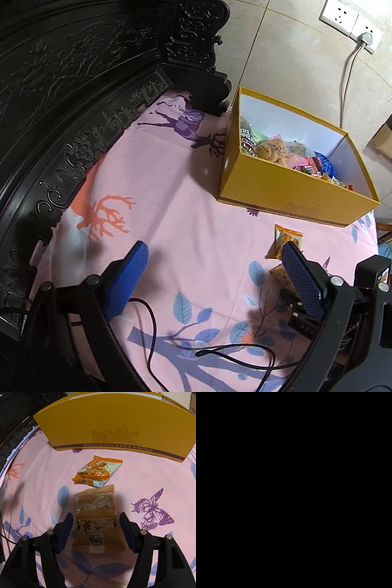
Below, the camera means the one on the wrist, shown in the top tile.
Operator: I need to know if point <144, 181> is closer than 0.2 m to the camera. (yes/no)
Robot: No.
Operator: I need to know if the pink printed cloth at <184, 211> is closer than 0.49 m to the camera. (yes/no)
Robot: Yes.
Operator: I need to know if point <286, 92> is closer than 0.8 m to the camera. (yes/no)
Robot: Yes.
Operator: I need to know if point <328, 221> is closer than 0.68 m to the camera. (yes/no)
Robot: Yes.
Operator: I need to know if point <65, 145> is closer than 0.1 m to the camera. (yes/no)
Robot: No.
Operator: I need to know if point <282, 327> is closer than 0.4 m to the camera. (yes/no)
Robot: Yes.
